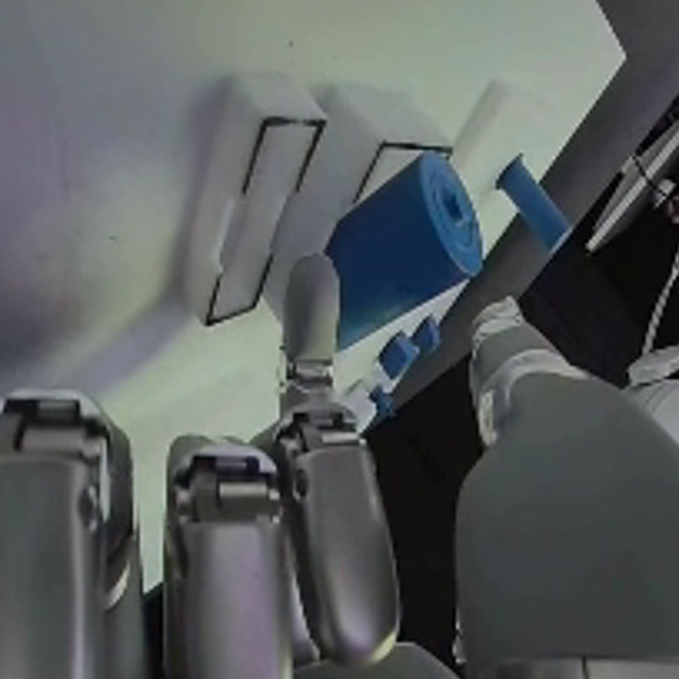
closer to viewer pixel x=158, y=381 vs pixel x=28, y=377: Pixel x=28, y=377
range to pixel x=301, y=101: 0.097 metres
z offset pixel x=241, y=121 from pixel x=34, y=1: 0.037 metres
